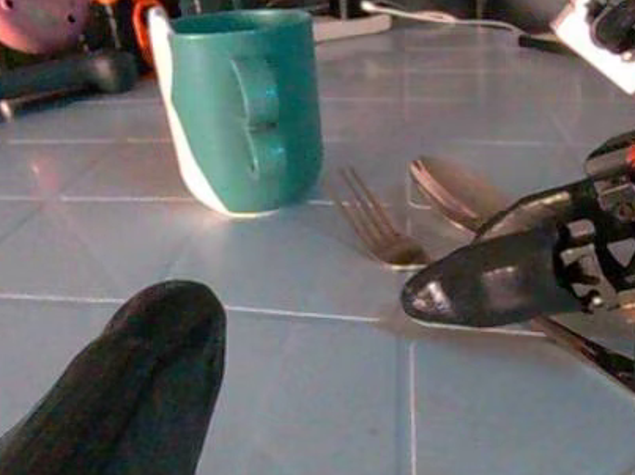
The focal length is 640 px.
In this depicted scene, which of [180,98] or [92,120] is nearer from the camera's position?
[180,98]

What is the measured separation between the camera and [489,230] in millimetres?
220

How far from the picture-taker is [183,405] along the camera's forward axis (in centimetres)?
8.3

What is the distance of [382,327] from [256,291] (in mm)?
61

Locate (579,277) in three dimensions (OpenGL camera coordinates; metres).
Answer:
(0.081, -0.012, -0.191)

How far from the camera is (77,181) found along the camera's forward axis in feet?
1.367

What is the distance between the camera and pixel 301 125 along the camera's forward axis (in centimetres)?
32.0

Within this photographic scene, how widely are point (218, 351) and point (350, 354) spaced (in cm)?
13.2

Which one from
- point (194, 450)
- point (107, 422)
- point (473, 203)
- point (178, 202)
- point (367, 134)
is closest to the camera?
point (107, 422)

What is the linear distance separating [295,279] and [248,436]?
3.69 inches

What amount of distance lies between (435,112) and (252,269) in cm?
25.0

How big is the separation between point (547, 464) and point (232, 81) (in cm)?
20.6

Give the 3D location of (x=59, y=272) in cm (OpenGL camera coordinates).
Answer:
(-11.8, -1.7, -30.6)

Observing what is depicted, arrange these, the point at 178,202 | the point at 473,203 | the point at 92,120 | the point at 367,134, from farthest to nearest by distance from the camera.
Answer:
1. the point at 92,120
2. the point at 367,134
3. the point at 178,202
4. the point at 473,203

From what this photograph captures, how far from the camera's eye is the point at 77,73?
602 mm

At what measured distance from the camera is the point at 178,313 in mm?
88

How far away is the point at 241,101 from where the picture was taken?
11.66 inches

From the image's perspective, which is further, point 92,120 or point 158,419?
point 92,120

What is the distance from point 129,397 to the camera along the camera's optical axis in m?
0.071

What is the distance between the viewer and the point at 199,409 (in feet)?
0.296

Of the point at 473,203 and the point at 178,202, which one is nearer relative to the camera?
the point at 473,203

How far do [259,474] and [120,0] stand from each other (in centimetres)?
57.5

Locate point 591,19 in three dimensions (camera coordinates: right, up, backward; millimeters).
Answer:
(78, 62, -178)
